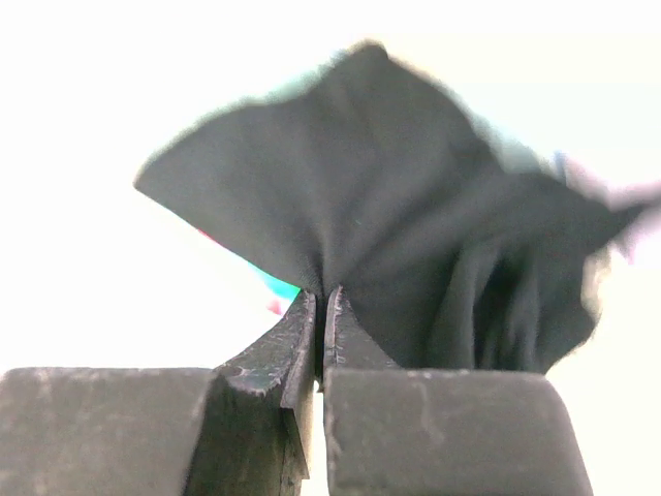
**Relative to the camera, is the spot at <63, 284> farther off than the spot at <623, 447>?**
Yep

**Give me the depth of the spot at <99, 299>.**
44.0 cm

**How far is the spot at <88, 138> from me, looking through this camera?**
45.3 cm

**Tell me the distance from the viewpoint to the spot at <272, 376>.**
7.1 cm

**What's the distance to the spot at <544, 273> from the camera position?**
27.1 cm

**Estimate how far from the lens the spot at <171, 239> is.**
43.5 cm

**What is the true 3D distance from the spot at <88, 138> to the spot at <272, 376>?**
49.0 cm

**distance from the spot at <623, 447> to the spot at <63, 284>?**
57.1 cm

